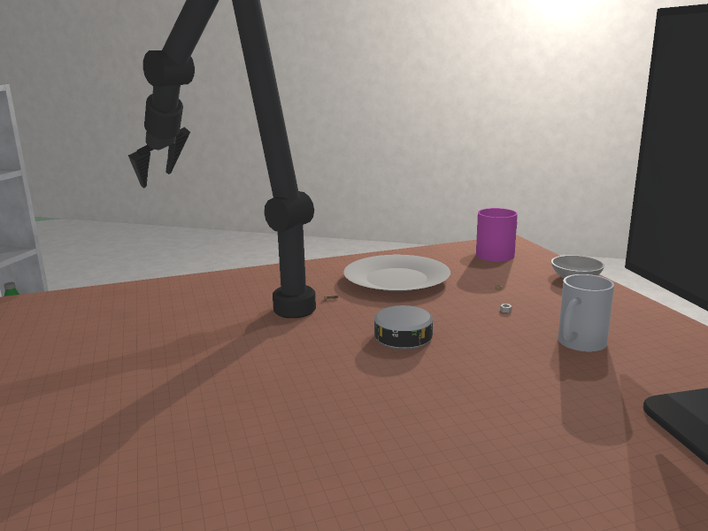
Roughly how far is the mug seen at (585, 312) from the plate seen at (396, 273) in the actual scene? Reply in plain English.
The straight-line distance between the mug seen at (585, 312) and the plate seen at (396, 273) is 40.4 centimetres.
Roughly how far is the bowl seen at (577, 265) from the spot at (645, 247) in the actual scene? Reply in plain English.
The straight-line distance between the bowl seen at (577, 265) and the spot at (645, 247) is 35.6 centimetres.
Roughly how far is the spot at (20, 373) from the spot at (573, 326) in the actual scene? Reply in plain English.
The straight-line distance between the spot at (20, 373) and the spot at (573, 326) is 75.4 centimetres.
Roughly how far is the spot at (510, 256) from the spot at (452, 326) in the actual scene? Reply in plain English.
The straight-line distance between the spot at (510, 256) and the spot at (452, 326) is 34.7 centimetres.
Roughly how far is the spot at (273, 268) from the spot at (287, 181) in the actual scene? Reply in plain English.
The straight-line distance between the spot at (273, 268) and the spot at (287, 181) is 31.8 centimetres.
